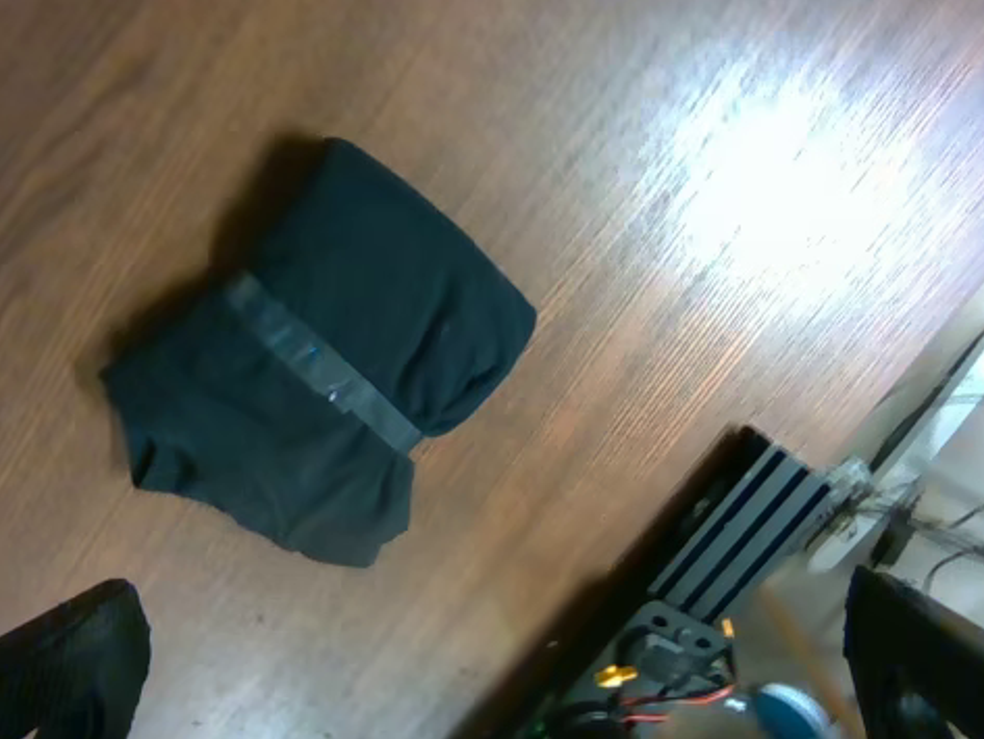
Input: The black garment at (x=371, y=267) left of the gripper? Reply YES or NO.
Output: YES
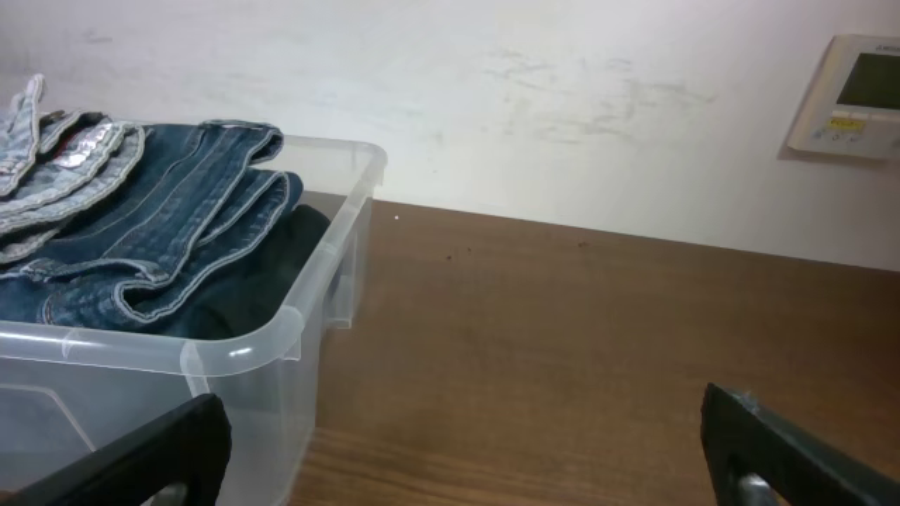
Input: The dark garment at (x=232, y=304) left of the gripper? Reply YES or NO.
Output: YES
